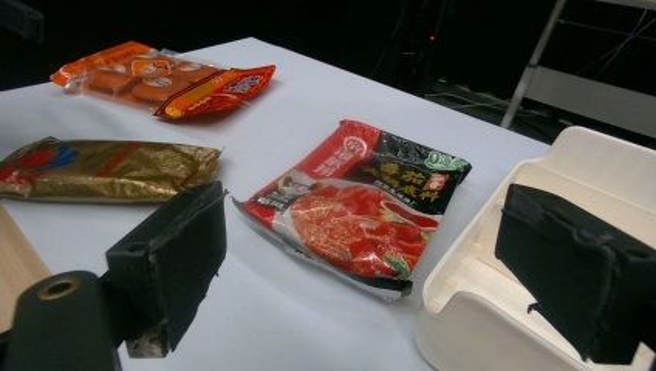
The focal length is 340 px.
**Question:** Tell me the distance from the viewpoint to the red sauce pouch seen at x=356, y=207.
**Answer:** approximately 26.6 centimeters

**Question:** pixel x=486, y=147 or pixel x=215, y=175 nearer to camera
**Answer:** pixel x=215, y=175

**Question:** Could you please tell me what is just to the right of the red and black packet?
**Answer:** A white, open-topped container is just to the right of the red and black packet.

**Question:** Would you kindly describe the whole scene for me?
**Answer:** Three packets, one orange, one gold and one red and black, lie on a white table, with a white open container at the right. Two dark gripper fingers reach in from the left and right in the foreground. The background is mostly dark, with part of a light-coloured frame or shelf at the upper right.

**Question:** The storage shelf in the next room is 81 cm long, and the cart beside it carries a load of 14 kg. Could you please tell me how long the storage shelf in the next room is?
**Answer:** 81 cm

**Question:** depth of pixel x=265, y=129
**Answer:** approximately 42.4 centimeters

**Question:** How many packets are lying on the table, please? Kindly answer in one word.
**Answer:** Three

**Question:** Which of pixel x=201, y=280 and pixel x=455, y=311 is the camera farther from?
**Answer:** pixel x=455, y=311

